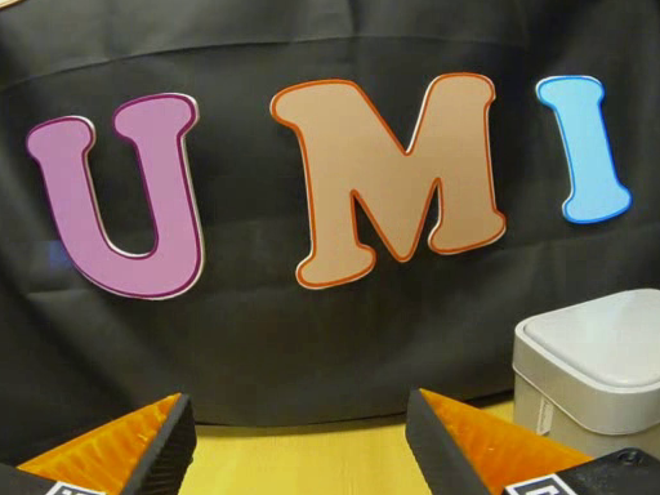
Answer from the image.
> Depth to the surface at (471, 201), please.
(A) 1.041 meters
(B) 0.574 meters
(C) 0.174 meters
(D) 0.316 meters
(B)
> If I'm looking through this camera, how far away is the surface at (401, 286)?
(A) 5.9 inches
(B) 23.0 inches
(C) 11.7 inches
(B)
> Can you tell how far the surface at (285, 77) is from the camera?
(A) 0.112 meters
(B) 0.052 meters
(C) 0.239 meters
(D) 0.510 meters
(D)
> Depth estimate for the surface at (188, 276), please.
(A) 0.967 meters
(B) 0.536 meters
(B)
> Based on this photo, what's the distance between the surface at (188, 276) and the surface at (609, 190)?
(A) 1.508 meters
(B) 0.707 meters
(B)
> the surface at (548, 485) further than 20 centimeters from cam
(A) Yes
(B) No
(B)
